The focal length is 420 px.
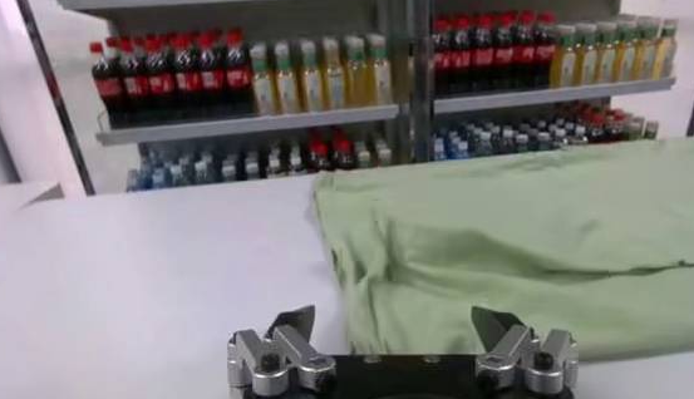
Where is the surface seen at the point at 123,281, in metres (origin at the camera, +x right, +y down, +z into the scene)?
(-0.176, 0.065, 0.332)

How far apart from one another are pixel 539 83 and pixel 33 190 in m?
1.381

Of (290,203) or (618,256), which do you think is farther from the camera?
(290,203)

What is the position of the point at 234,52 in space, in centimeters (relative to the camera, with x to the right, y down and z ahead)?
(-32.4, -42.4, 123.0)

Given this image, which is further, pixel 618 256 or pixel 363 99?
pixel 363 99

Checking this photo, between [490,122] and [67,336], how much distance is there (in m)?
1.511

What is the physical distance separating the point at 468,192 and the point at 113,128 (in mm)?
1167

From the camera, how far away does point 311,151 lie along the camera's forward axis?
4.554ft

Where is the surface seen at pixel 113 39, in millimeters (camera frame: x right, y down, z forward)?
(-699, -478, 1292)

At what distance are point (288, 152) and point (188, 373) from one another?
1269mm

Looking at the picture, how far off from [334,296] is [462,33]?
3.996ft

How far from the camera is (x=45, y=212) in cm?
47.1

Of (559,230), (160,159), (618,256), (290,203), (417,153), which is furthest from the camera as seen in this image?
(160,159)

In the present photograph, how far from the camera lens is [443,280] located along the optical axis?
30.1cm

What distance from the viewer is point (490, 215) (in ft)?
1.277

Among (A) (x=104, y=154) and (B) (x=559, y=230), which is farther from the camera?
(A) (x=104, y=154)

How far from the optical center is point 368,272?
0.308m

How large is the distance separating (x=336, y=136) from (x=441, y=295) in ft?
3.994

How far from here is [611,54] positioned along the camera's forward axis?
1.341 meters

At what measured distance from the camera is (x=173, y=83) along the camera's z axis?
48.62 inches

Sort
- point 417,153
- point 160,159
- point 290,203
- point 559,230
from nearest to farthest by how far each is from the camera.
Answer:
point 559,230 < point 290,203 < point 417,153 < point 160,159

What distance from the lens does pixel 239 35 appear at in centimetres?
126.8

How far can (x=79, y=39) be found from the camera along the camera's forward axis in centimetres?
136.8
